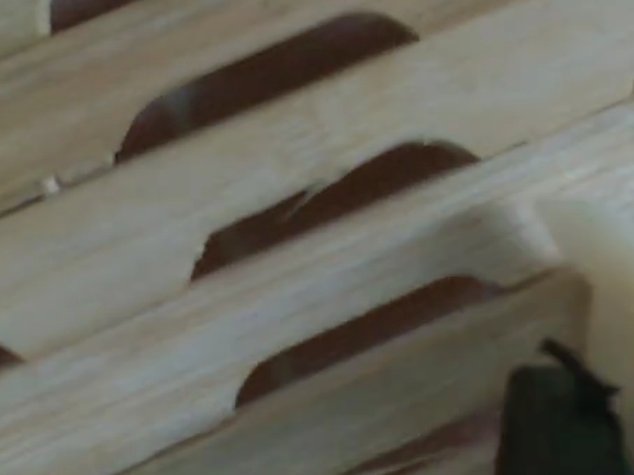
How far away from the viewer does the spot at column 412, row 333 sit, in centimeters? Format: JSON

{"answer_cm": 13.4}

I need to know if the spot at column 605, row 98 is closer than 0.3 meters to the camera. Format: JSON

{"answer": true}

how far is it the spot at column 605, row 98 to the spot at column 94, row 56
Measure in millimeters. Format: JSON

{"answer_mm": 54}

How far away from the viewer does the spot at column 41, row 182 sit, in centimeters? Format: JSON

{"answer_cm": 12.9}

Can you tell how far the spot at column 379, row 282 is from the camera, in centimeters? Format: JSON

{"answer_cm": 13.3}

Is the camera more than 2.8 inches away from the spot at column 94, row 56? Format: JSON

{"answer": true}

